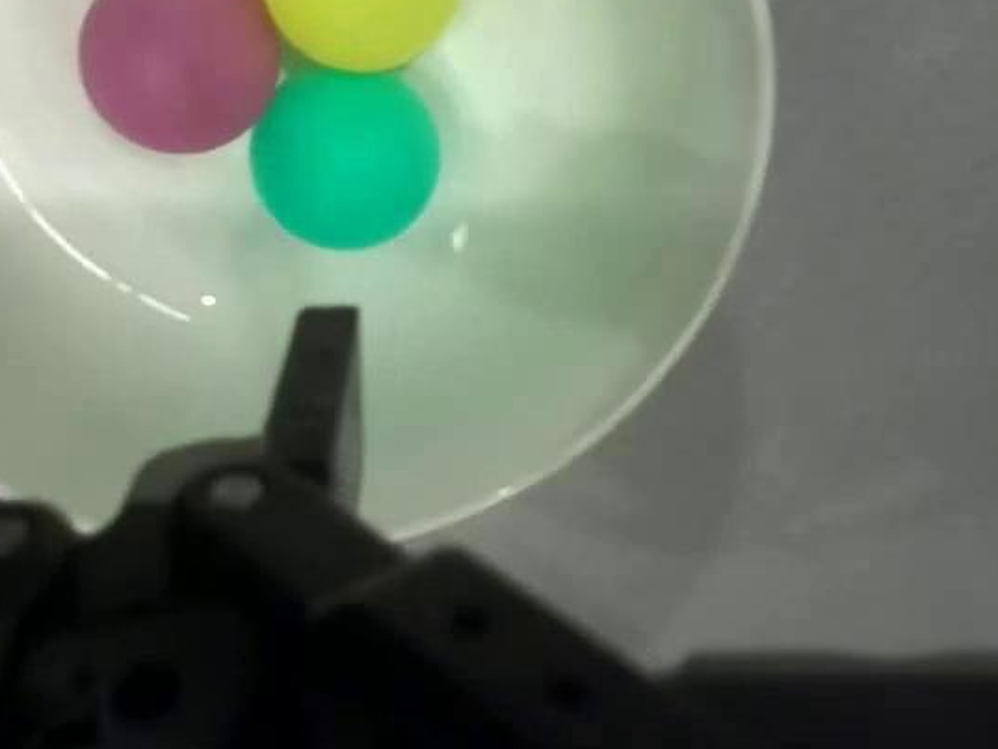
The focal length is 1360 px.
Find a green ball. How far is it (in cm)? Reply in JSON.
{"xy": [342, 147], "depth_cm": 27.4}
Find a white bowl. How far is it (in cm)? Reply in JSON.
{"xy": [45, 277], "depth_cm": 30.4}
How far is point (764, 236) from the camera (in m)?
0.35
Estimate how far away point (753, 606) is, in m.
0.41
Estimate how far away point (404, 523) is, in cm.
27.6
